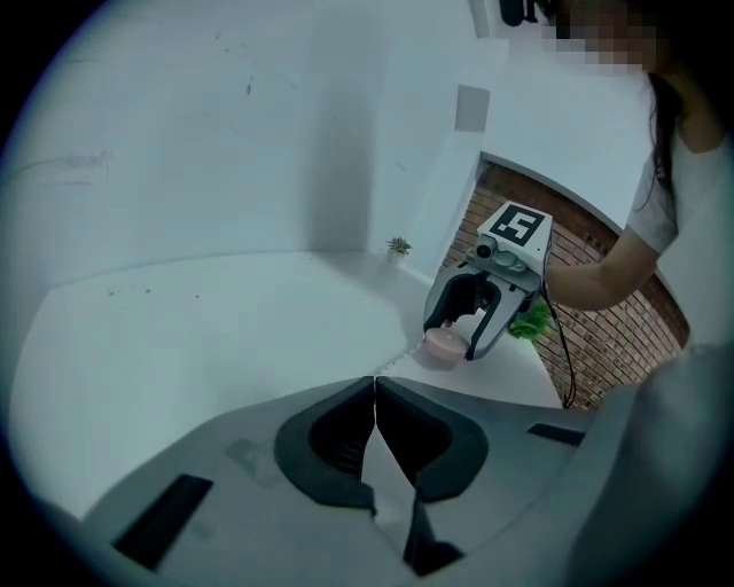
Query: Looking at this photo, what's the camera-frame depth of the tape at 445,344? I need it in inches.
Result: 6.4in
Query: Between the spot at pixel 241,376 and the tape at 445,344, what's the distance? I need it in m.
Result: 0.180m
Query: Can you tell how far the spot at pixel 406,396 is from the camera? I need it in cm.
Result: 7.9cm
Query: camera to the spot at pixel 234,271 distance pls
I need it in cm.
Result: 20.8cm
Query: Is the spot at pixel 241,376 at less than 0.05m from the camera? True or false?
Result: false
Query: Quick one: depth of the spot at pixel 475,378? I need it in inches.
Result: 7.5in
